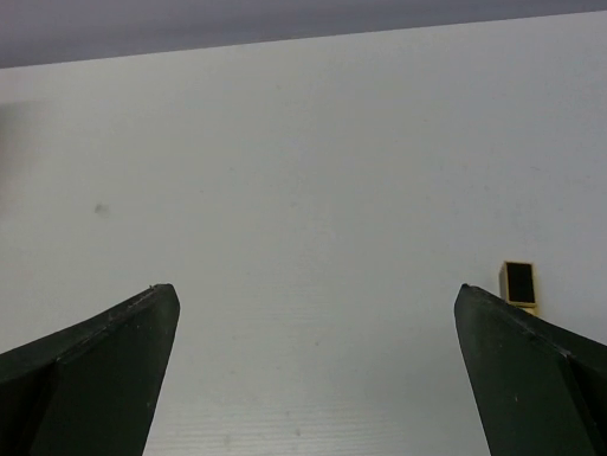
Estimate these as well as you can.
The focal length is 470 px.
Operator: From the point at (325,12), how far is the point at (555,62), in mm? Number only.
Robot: 287
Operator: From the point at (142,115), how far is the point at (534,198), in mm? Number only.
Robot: 435
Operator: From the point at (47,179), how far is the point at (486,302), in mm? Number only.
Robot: 520
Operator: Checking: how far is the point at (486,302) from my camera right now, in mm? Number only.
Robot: 121
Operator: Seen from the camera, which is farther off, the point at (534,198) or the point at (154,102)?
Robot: point at (154,102)
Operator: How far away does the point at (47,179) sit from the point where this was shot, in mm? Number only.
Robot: 516
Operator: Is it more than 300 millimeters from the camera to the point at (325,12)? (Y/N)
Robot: Y
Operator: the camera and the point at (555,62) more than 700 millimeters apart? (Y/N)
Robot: N
